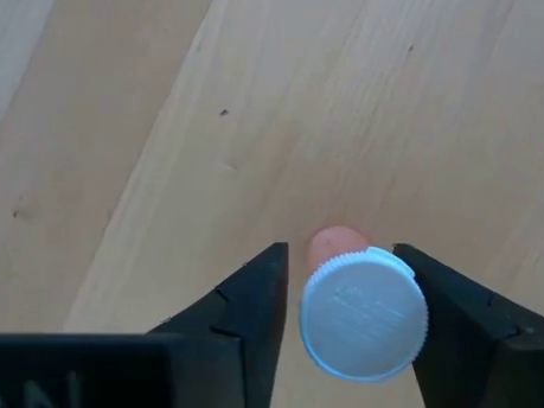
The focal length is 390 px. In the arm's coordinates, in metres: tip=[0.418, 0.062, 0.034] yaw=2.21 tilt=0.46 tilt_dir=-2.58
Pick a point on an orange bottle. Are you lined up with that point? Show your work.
Orange bottle: pixel (357, 307)
Spot straight below the gripper: (341, 265)
Gap right in the image: about -0.002 m
Gap up in the image: about -0.006 m
Image right, in the arm's axes = (cos(yaw), sin(yaw)) = (cos(2.21), sin(2.21)) = (-0.597, 0.803)
Image up, in the arm's axes = (-sin(yaw), cos(yaw)) = (-0.803, -0.597)
Move = gap right * image right + gap up * image up = -0.002 * (-0.597, 0.803) + (-0.006) * (-0.803, -0.597) = (0.006, 0.002) m
New position = tip + move = (0.418, 0.062) + (0.006, 0.002) = (0.424, 0.064) m
Length of the move = sqrt(0.006^2 + 0.002^2) = 0.006 m
Lined up (within 0.02 m)? 0.006 < 0.02, so yes
